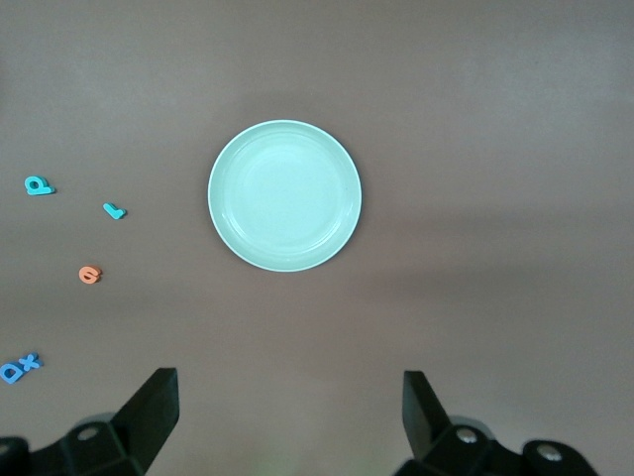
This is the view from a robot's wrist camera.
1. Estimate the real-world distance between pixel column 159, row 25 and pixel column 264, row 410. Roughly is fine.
0.56m
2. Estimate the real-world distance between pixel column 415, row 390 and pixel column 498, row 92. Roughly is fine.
0.48m
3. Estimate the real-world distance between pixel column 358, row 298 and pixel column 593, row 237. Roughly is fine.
0.35m
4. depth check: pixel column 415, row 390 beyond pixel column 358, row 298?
no
